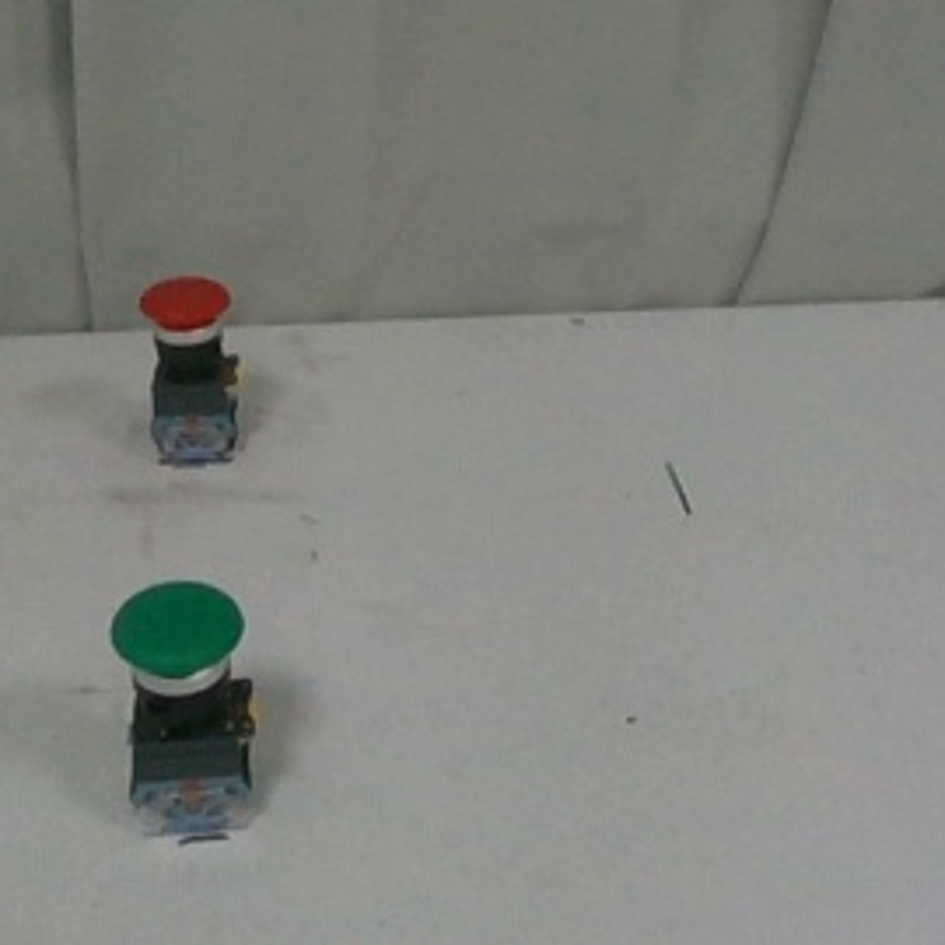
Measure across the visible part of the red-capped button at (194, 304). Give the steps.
Real span ≈ 3.7 cm
Opposite edges: (141, 304), (229, 304)
Span in pixels = 229 − 141 = 88 px
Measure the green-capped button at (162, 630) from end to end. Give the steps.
Real span ≈ 3.7 cm
Opposite edges: (113, 630), (243, 630)
Span in pixels = 243 − 113 = 130 px
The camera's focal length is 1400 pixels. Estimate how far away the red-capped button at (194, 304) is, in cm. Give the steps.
Depth = focal length × real span ÷ span in pixels = 1400 × 3.7 ÷ 88 = 58.9 cm
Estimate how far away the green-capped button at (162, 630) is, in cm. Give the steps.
Depth = focal length × real span ÷ span in pixels = 1400 × 3.7 ÷ 130 = 39.8 cm
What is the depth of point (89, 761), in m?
0.461
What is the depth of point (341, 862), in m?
0.422
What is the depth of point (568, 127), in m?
0.652
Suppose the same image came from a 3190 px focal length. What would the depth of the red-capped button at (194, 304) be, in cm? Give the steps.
Depth = focal length × real span ÷ span in pixels = 3190 × 3.7 ÷ 88 = 134.1 cm
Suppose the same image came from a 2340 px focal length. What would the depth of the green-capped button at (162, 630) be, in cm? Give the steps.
Depth = focal length × real span ÷ span in pixels = 2340 × 3.7 ÷ 130 = 66.6 cm
